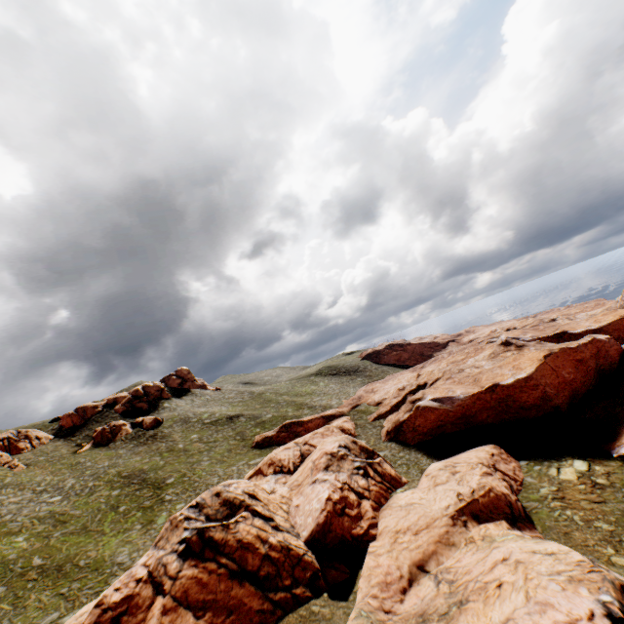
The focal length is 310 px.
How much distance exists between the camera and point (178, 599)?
71.6ft

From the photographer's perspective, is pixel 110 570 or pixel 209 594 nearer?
pixel 209 594

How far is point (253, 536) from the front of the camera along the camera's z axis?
26.5 meters

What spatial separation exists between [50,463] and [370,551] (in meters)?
55.5

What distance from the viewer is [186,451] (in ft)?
174

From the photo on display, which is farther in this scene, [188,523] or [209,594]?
[188,523]

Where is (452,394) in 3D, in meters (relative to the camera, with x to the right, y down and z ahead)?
(20.86, 12.20, 46.19)

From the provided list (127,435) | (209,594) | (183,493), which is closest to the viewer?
(209,594)

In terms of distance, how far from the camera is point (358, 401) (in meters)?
65.0

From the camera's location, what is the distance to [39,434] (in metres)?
62.1

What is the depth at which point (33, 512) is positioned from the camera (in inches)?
1545

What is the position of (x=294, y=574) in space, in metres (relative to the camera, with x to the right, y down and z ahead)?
(-1.37, 21.07, 25.02)

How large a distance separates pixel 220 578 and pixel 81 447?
51677 millimetres

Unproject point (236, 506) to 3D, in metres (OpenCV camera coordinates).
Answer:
(-7.05, 18.14, 29.09)

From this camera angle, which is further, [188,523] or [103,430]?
[103,430]

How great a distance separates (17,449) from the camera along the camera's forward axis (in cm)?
5725

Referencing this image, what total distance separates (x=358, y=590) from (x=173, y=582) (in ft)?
45.6

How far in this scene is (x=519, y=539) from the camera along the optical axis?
852 inches

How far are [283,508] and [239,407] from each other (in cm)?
4141

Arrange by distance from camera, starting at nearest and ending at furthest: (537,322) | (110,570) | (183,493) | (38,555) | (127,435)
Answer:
(110,570)
(38,555)
(183,493)
(127,435)
(537,322)

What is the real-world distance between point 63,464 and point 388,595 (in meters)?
55.6

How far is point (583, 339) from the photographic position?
51.4 meters

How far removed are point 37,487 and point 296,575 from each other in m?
44.2
